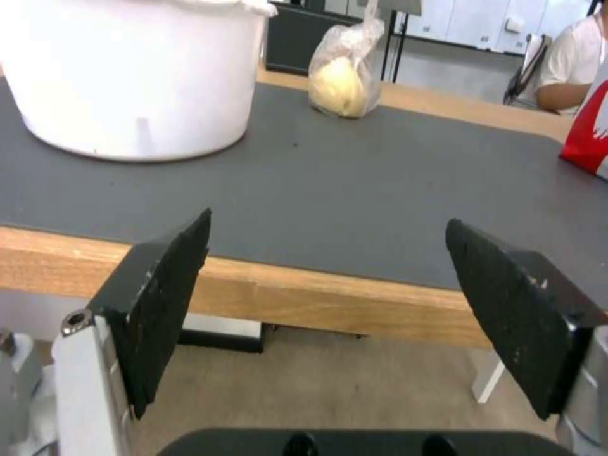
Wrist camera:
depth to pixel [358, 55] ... 0.412 m
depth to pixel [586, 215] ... 0.321 m
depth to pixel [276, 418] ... 0.944 m
